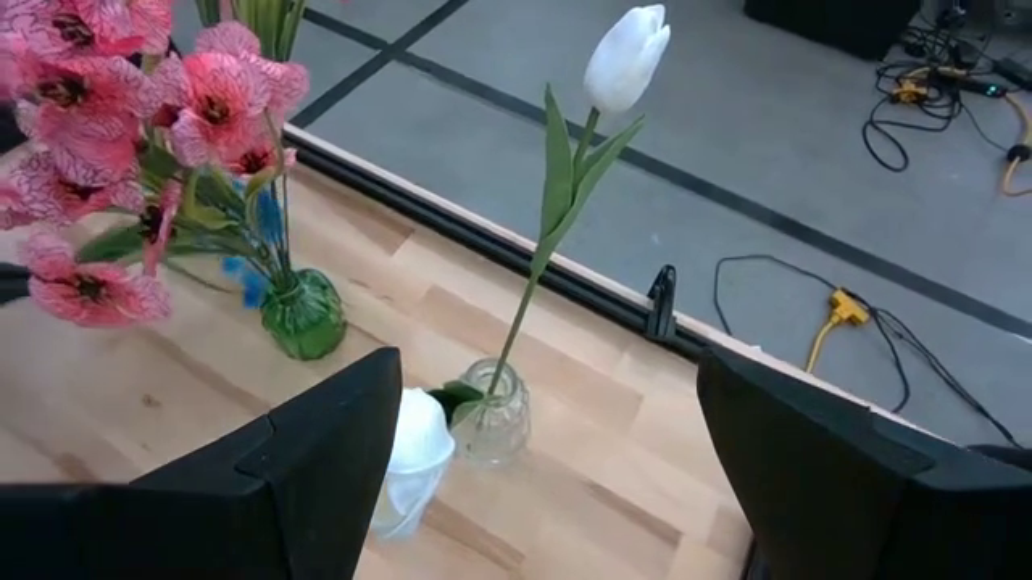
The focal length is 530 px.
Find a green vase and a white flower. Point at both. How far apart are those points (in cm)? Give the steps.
Green vase: pixel (302, 311), depth ≈ 43.6 cm
White flower: pixel (629, 50), depth ≈ 21.4 cm
Gap in the image plane ≈ 25.3 cm
Depth gap = 43.6 − 21.4 = 22.2 cm
Straight-line distance = √(gap in the image plane² + depth gap²) = √(25.3² + 22.2²) = 33.7 cm
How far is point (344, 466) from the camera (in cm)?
7.7
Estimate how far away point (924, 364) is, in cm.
144.8
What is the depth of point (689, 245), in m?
1.642
